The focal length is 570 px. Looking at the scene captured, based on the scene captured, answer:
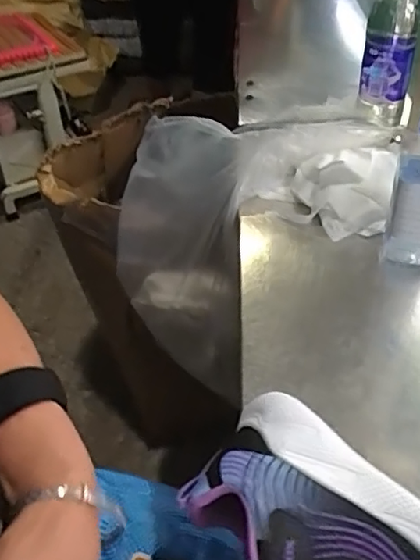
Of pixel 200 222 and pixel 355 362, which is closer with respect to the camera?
pixel 355 362

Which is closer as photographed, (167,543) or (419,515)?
(419,515)

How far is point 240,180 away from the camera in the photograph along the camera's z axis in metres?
0.66

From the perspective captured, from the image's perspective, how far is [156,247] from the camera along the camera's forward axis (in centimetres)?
85.8

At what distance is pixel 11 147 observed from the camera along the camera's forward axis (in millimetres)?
1626

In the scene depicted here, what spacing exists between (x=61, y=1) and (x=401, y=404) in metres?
1.87

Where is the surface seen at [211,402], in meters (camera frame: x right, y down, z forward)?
(0.004, 0.244, 1.179)

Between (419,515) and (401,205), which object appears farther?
(401,205)

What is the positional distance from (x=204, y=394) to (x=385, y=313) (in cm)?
69.9

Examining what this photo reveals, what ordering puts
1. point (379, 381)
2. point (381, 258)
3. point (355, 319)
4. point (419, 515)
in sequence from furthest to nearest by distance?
point (381, 258) > point (355, 319) > point (379, 381) > point (419, 515)

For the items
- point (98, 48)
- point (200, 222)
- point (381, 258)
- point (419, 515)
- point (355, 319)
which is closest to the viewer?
point (419, 515)

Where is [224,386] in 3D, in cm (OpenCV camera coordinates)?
(2.3, 16.0, 88.9)

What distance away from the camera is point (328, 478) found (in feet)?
1.13

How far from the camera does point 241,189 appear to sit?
666 mm

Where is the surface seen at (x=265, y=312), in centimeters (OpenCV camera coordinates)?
(5.5, 3.1, 55.9)

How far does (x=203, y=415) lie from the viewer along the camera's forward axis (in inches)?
46.60

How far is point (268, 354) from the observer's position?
0.52 meters

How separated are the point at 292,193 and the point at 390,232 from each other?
0.14 m

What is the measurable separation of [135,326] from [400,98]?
0.71m

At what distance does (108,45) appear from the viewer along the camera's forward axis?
7.117 ft

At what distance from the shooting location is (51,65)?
4.829 ft

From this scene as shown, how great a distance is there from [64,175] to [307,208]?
648mm

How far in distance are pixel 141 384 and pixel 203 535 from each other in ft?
2.36
